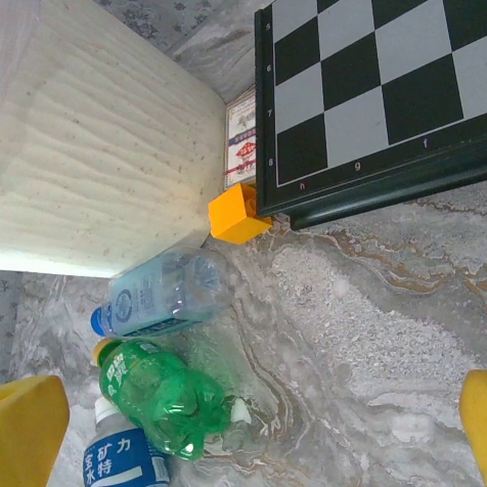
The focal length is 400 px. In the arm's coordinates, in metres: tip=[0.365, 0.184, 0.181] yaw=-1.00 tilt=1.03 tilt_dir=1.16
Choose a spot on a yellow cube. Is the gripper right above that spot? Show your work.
Yellow cube: pixel (238, 214)
Where the gripper would land: (475, 385)
Gap right in the picture: about -0.134 m
Gap up in the picture: about 0.126 m
Picture right, in the arm's axes = (cos(yaw), sin(yaw)) = (cos(-1.00), sin(-1.00)) = (0.540, -0.841)
Picture up, in the arm's axes = (-sin(yaw), cos(yaw)) = (0.841, 0.540)
Move = gap right * picture right + gap up * picture up = -0.134 * (0.540, -0.841) + 0.126 * (0.841, 0.540) = (0.034, 0.181) m
Goal = tip + move = (0.365, 0.184) + (0.034, 0.181) = (0.399, 0.365) m
Distance to move = sqrt(0.034^2 + 0.181^2) = 0.184 m
Lined up (within 0.02 m)? 0.184 >= 0.02, so no
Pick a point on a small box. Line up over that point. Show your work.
Small box: pixel (241, 149)
Where the gripper would land: (475, 385)
Gap right in the picture: about -0.140 m
Gap up in the picture: about 0.191 m
Picture right, in the arm's axes = (cos(yaw), sin(yaw)) = (cos(-1.00), sin(-1.00)) = (0.540, -0.841)
Picture up, in the arm's axes = (-sin(yaw), cos(yaw)) = (0.841, 0.540)
Move = gap right * picture right + gap up * picture up = -0.140 * (0.540, -0.841) + 0.191 * (0.841, 0.540) = (0.085, 0.221) m
Goal = tip + move = (0.365, 0.184) + (0.085, 0.221) = (0.450, 0.405) m
Distance to move = sqrt(0.085^2 + 0.221^2) = 0.237 m
Lined up to begin with (within 0.02 m)? 0.237 >= 0.02, so no
